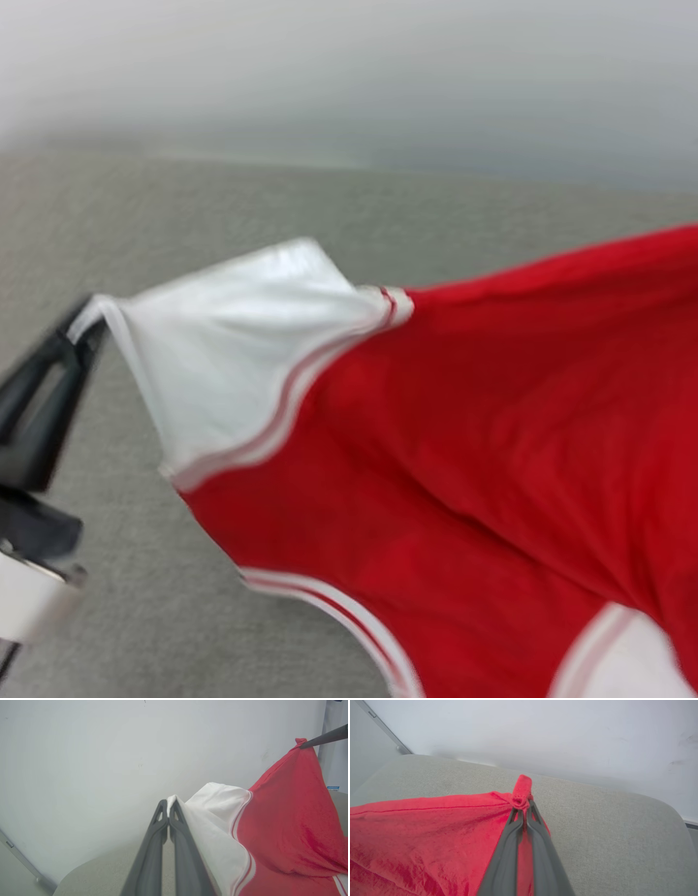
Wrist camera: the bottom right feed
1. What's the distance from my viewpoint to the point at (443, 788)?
~423 millimetres
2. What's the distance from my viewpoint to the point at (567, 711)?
~401 millimetres
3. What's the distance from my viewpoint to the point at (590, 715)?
~392 millimetres
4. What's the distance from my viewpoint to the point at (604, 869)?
~270 millimetres
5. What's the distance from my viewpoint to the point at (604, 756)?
~479 millimetres
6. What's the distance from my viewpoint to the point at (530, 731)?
~494 millimetres
